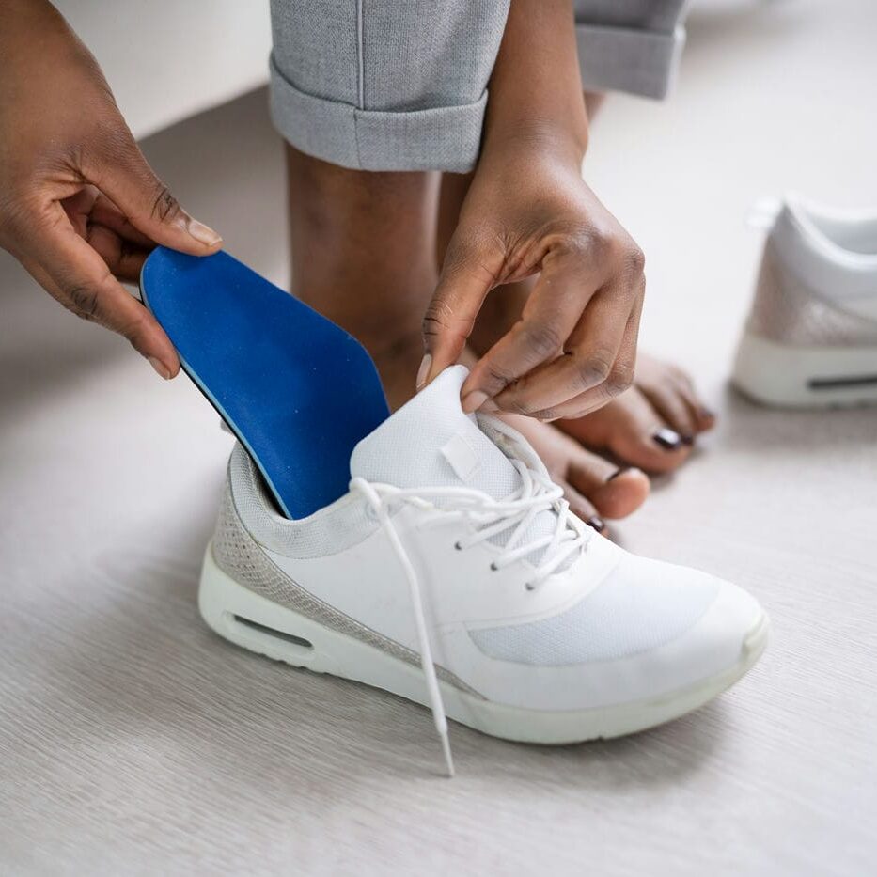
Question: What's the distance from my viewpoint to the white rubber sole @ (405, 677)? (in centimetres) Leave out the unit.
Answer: 74.3

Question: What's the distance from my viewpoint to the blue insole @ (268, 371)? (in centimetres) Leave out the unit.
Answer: 77.6

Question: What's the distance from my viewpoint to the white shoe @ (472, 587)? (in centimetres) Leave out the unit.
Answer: 71.5

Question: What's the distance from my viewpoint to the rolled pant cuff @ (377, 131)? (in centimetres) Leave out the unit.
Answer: 78.8

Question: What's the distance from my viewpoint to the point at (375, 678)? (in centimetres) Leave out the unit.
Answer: 75.5

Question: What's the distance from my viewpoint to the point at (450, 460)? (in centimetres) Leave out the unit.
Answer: 71.6

